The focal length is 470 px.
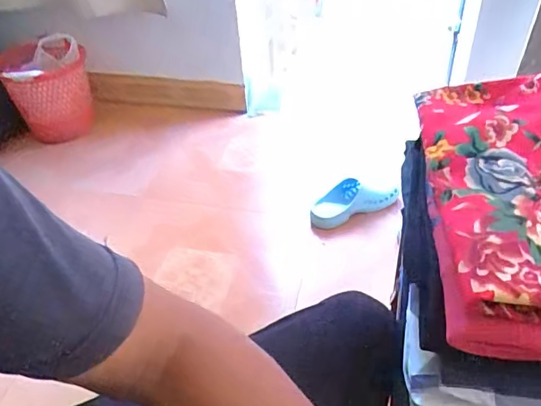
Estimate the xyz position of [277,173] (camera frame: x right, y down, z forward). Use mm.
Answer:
(23, -88, 1396)

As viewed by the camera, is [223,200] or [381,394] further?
[223,200]

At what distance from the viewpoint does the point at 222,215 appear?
1272 millimetres

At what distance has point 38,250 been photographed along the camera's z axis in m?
0.263

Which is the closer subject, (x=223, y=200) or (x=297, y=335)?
(x=297, y=335)

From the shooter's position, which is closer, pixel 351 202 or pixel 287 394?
pixel 287 394

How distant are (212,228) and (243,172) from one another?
0.225 metres

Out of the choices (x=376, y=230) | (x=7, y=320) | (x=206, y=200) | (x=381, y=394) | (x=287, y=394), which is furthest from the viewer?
(x=206, y=200)

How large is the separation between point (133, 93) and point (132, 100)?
0.028 meters

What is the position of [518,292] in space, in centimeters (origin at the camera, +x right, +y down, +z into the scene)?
(17.3, 6.2, 31.8)

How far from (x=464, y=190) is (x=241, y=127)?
1.267 metres

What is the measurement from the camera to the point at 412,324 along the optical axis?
440 millimetres

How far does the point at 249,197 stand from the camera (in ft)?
4.416

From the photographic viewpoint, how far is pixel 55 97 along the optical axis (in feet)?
5.298

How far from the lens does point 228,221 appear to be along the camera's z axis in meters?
1.251

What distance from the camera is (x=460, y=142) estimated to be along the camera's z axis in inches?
18.43

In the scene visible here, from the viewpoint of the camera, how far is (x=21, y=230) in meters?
0.258

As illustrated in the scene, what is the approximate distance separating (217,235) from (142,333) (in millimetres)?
939

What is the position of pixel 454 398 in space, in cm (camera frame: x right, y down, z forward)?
(15.6, 16.5, 39.7)

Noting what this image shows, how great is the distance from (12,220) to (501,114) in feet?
1.545

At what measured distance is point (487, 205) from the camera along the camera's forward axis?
0.384m

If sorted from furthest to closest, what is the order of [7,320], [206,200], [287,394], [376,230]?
[206,200] → [376,230] → [287,394] → [7,320]

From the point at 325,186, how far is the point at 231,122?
510 millimetres
